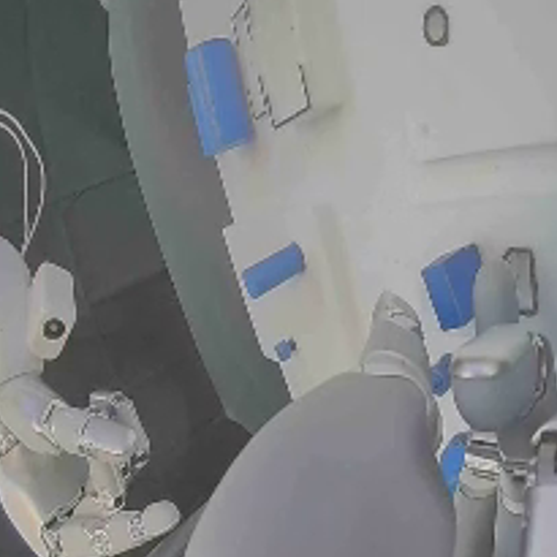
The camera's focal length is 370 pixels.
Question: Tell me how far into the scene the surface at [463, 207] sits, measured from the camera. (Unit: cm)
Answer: 13

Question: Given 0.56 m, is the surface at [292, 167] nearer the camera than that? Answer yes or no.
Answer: yes

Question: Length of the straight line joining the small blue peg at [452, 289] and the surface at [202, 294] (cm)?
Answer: 46

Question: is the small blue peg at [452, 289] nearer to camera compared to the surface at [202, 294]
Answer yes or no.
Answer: yes

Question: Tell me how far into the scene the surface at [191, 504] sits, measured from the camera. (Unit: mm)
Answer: 1369

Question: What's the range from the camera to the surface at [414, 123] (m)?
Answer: 0.14

